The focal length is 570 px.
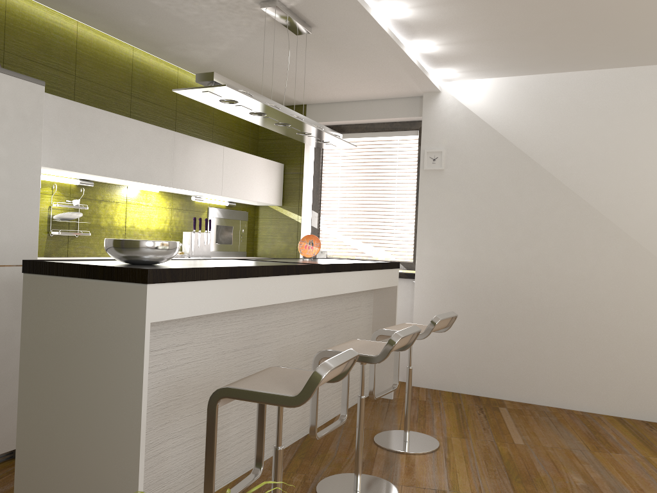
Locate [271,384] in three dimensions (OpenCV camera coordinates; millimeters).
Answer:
(-204, 494, 2042)

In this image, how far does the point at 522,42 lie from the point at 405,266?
89.9 inches

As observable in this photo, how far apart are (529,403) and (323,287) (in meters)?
2.43

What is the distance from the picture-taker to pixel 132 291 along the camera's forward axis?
2070 millimetres

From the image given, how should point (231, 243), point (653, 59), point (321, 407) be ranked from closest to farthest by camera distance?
1. point (321, 407)
2. point (653, 59)
3. point (231, 243)

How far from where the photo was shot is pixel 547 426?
4139mm

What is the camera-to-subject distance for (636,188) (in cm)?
444

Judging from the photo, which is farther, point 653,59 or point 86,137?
point 653,59

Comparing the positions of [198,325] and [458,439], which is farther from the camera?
[458,439]

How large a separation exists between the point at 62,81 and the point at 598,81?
4026 mm

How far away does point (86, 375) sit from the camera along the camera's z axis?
216 cm

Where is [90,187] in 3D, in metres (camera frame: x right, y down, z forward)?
(-1.69, -0.42, 4.05)

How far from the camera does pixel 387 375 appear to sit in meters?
4.71

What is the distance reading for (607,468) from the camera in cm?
336

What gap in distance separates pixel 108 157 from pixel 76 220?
0.54 m

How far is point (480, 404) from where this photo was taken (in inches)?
184

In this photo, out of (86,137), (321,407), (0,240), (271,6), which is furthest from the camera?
(321,407)

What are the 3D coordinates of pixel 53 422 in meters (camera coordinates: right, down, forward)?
(-1.08, 0.69, 2.23)

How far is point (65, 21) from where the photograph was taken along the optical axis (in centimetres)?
381

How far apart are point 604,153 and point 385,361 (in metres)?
2.43

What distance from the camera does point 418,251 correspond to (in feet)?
17.0

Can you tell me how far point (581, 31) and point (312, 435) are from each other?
3.12m

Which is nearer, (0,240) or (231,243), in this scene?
(0,240)
